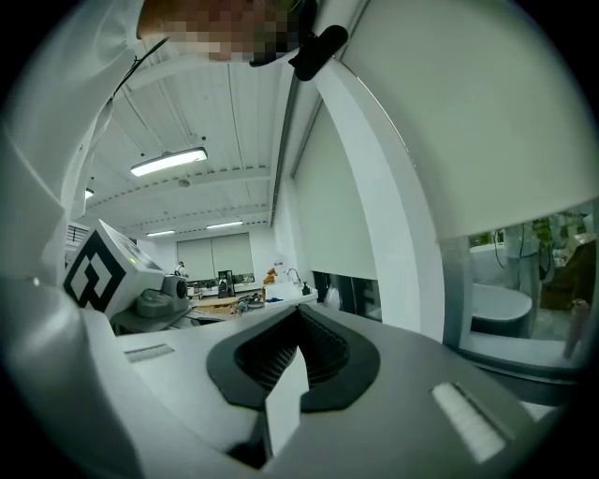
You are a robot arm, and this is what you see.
(1) Which sits in front relative to the camera, the surface at (365, 137) or the surface at (424, 168)?
Solution: Of the surface at (365, 137) and the surface at (424, 168), the camera is closer to the surface at (424, 168).
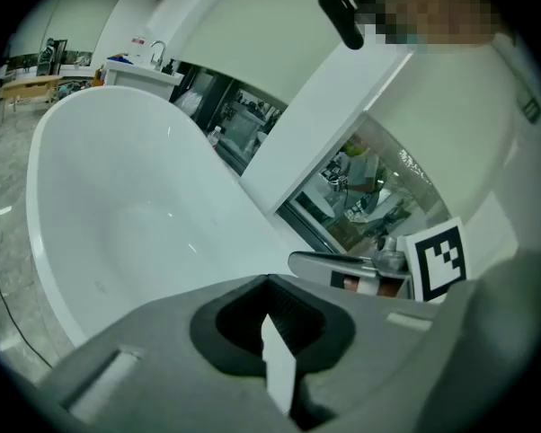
(2) Which sits in front relative to the camera, the surface at (297, 143) or the surface at (212, 198)?
Solution: Of the surface at (297, 143) and the surface at (212, 198), the camera is closer to the surface at (297, 143).
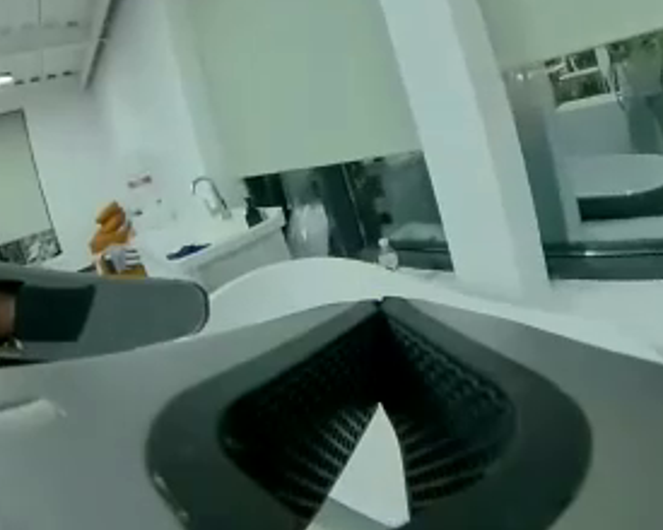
(3) Which sits in front relative to the camera, the surface at (191, 90) or the surface at (90, 172)?
Solution: Of the surface at (191, 90) and the surface at (90, 172), the camera is closer to the surface at (191, 90).
